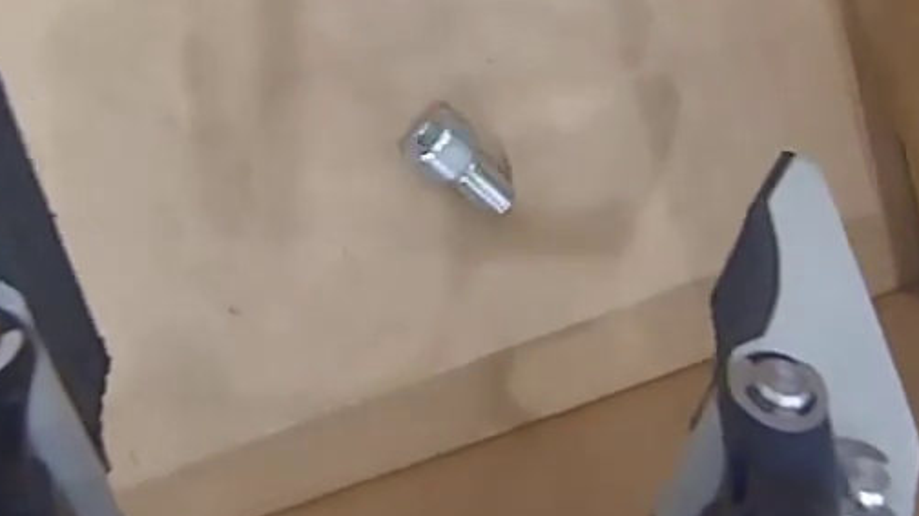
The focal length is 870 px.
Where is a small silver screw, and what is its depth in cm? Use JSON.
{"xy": [447, 146], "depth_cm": 16.0}
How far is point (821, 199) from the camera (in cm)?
11.0
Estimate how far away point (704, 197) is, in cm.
16.9
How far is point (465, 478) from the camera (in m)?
0.180
